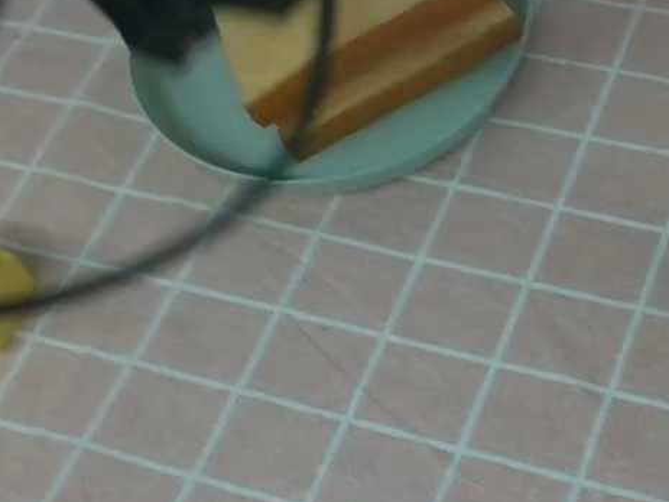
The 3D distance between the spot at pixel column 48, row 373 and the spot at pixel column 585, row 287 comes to 22.5 cm.
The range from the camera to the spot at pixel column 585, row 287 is 52.2 cm.
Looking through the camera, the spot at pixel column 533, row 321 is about 51.8 cm away.
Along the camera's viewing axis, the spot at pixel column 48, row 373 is 56.4 cm out.
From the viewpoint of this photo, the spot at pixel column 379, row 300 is 54.4 cm away.
